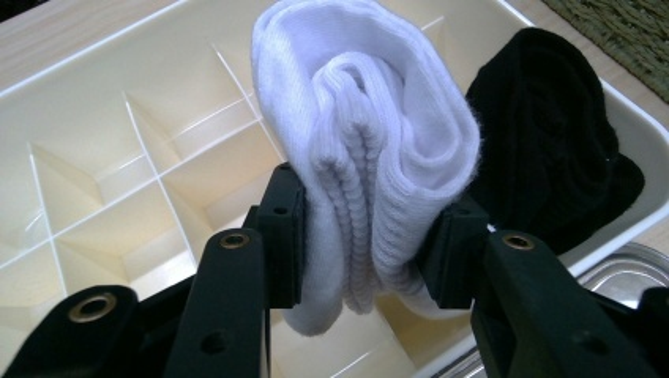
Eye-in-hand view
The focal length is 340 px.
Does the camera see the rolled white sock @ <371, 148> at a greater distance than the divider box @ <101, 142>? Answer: No.
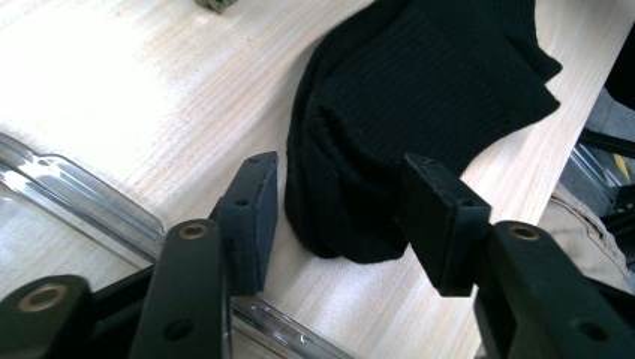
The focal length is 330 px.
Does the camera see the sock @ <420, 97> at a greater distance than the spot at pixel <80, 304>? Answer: Yes.
